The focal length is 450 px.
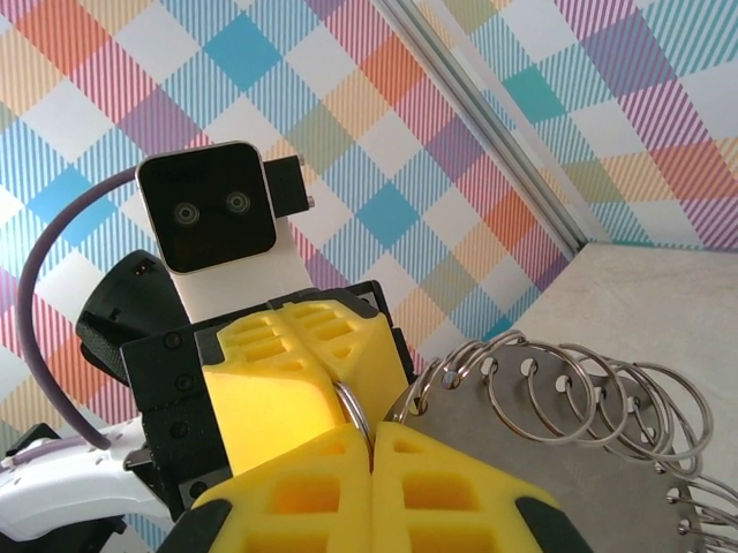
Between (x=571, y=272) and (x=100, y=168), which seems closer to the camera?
(x=100, y=168)

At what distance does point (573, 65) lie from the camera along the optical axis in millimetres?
594

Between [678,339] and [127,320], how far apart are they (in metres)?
0.613

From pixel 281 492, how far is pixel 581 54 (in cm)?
66.2

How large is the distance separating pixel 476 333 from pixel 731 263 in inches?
16.22

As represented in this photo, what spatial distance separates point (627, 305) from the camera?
660mm

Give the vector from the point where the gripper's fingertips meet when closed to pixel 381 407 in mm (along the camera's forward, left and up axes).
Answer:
(12, -3, 5)

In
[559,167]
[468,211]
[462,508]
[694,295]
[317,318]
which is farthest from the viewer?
[468,211]

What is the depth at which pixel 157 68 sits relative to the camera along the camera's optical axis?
678mm

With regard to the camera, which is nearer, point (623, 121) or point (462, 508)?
point (462, 508)

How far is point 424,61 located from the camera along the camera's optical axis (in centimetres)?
78.2

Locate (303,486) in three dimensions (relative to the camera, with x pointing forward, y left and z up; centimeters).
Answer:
(7.2, 0.9, -3.3)

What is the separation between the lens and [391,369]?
0.384 feet

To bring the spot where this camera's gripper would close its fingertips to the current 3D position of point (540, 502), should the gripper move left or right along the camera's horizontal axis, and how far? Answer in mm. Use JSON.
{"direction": "right", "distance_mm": 23}

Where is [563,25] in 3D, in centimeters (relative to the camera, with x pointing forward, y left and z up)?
(56.1, -25.0, 31.6)

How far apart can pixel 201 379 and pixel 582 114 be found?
2.202 feet

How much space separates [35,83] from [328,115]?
42.4cm

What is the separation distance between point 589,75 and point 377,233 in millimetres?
392

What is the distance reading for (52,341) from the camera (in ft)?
2.254

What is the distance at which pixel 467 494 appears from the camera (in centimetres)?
6.8

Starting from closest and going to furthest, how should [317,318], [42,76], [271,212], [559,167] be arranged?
[317,318] → [271,212] → [42,76] → [559,167]

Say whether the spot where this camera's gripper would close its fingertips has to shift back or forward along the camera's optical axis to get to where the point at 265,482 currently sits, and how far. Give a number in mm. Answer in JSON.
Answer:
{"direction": "back", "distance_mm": 24}

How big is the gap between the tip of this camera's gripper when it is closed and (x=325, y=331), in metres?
0.040

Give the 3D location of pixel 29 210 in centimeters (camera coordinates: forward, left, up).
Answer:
(65.7, 48.9, 9.9)

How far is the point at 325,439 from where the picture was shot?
82mm

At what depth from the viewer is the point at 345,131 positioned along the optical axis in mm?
764

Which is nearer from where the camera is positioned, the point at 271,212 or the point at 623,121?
the point at 271,212
